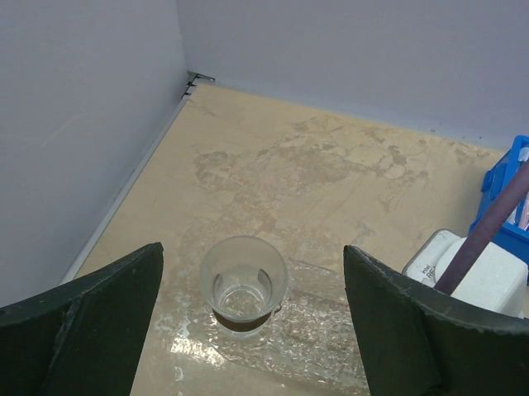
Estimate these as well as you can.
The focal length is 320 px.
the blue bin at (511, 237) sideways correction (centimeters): right by 31
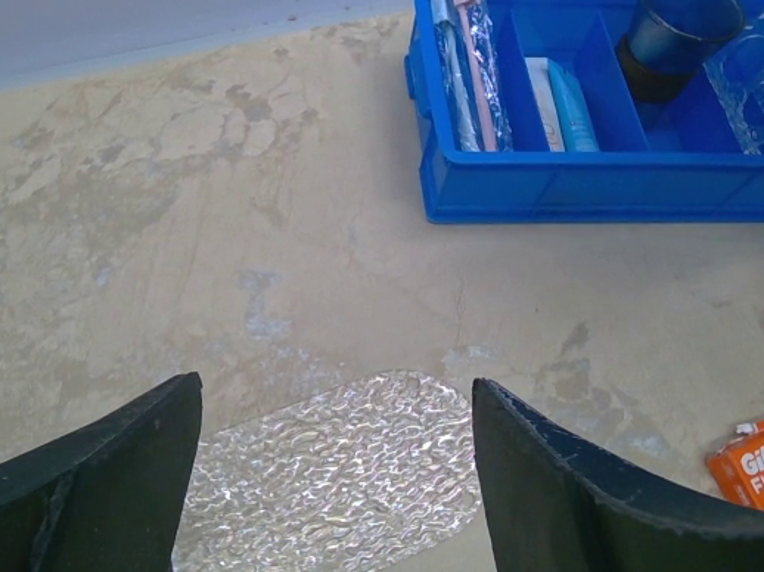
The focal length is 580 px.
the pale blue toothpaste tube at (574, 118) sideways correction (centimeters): right by 19
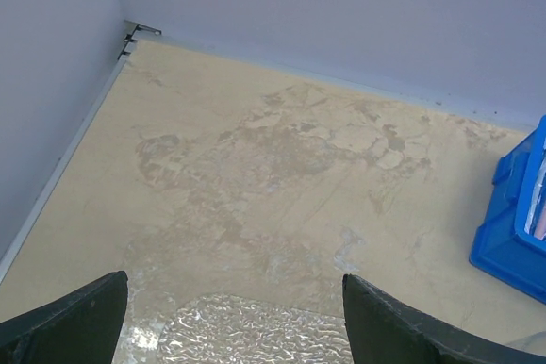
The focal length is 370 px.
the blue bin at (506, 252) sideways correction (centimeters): right by 28
